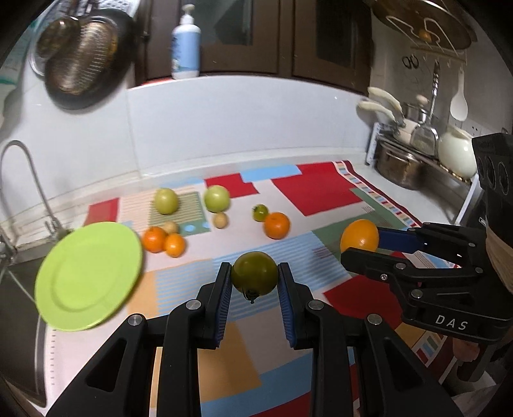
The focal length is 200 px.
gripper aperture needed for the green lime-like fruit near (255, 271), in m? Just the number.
0.027
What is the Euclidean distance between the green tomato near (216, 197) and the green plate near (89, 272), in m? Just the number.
0.253
